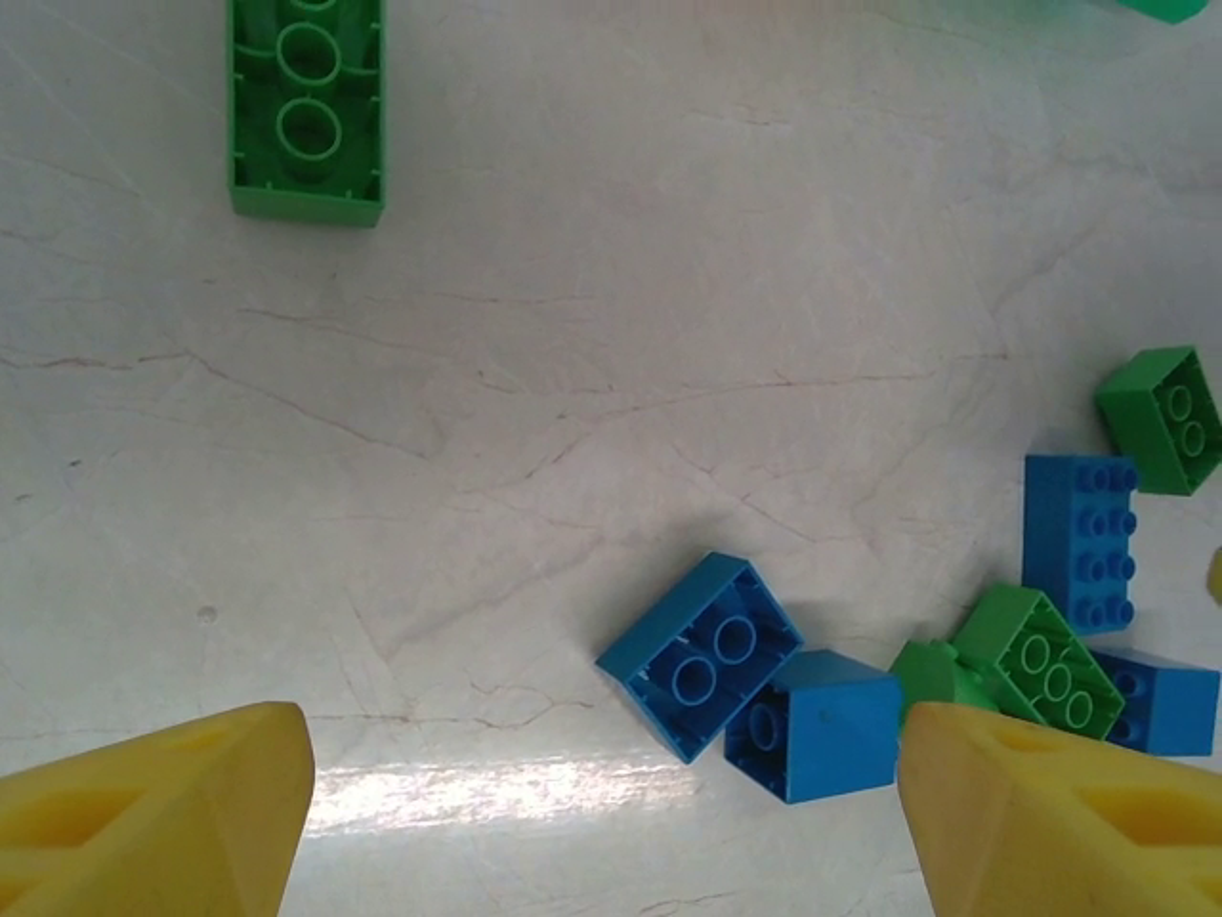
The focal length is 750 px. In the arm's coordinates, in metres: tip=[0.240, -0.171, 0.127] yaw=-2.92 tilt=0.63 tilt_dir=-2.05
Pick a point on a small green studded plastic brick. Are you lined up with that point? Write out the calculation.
Small green studded plastic brick: at (1159, 411)
Going straight down, the gripper lands at: (422, 604)
Offset right in the image ≈ 0.267 m
Offset up in the image ≈ 0.054 m
Image right, in the arm's axes = (cos(yaw), sin(yaw)) = (cos(-2.92), sin(-2.92)) = (-0.976, -0.220)
Image up, in the arm's axes = (-sin(yaw), cos(yaw)) = (0.220, -0.976)
Move = offset right · image right + offset up · image up = 0.267 · (-0.976, -0.220) + 0.054 · (0.220, -0.976) = (-0.249, -0.111) m
New position = tip + move = (0.240, -0.171) + (-0.249, -0.111) = (-0.009, -0.282) m
Length of the move = √((-0.249)² + (-0.111)²) = 0.273 m
Lined up (within 0.02 m)? 0.273 ≥ 0.02, so no
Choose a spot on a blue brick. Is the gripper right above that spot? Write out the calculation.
Blue brick: at (715, 639)
Going straight down, the gripper lands at: (422, 604)
Offset right in the image ≈ 0.073 m
Offset up in the image ≈ -0.012 m
Image right, in the arm's axes = (cos(yaw), sin(yaw)) = (cos(-2.92), sin(-2.92)) = (-0.976, -0.220)
Image up, in the arm's axes = (-sin(yaw), cos(yaw)) = (0.220, -0.976)
Move = offset right · image right + offset up · image up = 0.073 · (-0.976, -0.220) + (-0.012) · (0.220, -0.976) = (-0.074, -0.004) m
New position = tip + move = (0.240, -0.171) + (-0.074, -0.004) = (0.166, -0.175) m
Length of the move = √((-0.074)² + (-0.004)²) = 0.074 m
Lined up (within 0.02 m)? 0.074 ≥ 0.02, so no
